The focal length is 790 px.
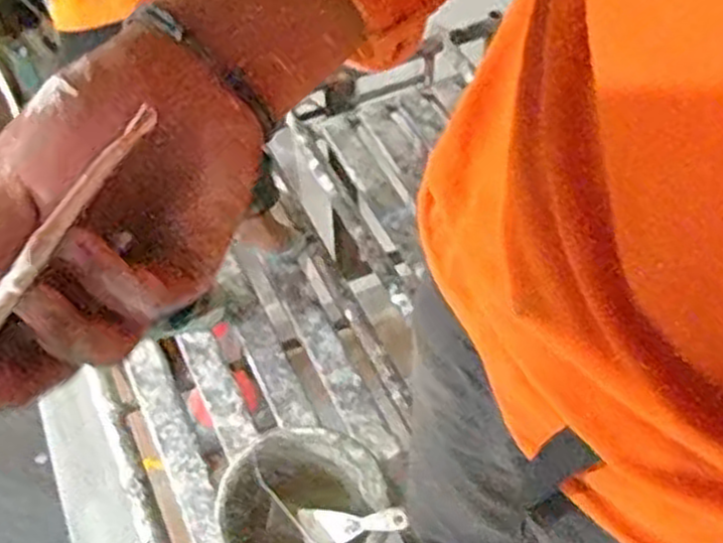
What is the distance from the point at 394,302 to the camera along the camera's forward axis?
1.615 meters

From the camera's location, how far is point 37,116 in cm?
27.0

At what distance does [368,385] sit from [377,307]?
0.609ft

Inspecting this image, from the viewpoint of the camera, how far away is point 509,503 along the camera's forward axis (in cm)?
121.9

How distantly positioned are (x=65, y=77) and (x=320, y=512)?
1023mm

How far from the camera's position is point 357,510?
46.79 inches

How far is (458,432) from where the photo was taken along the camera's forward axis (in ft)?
4.617

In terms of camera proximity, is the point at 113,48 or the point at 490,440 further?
the point at 490,440

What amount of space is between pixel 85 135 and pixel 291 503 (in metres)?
1.020

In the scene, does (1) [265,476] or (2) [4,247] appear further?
(1) [265,476]

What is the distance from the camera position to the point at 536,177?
317mm

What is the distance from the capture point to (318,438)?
4.103 ft

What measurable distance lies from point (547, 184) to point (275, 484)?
1.016m

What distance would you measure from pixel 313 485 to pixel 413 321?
18.51 inches

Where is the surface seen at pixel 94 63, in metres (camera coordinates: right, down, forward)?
(-0.091, -0.070, 0.276)

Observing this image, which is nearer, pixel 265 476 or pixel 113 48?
pixel 113 48

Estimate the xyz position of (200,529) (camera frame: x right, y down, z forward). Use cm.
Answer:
(-27.0, 43.4, 129.8)

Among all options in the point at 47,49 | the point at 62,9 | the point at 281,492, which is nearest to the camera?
the point at 62,9

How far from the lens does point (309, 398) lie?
147.5cm

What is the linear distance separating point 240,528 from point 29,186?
101.1cm

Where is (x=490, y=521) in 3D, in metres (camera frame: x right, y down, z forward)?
(0.210, 0.406, 1.247)

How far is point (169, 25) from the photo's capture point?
287mm

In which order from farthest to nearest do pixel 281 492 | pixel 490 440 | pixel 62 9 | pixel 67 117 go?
pixel 490 440 → pixel 281 492 → pixel 62 9 → pixel 67 117
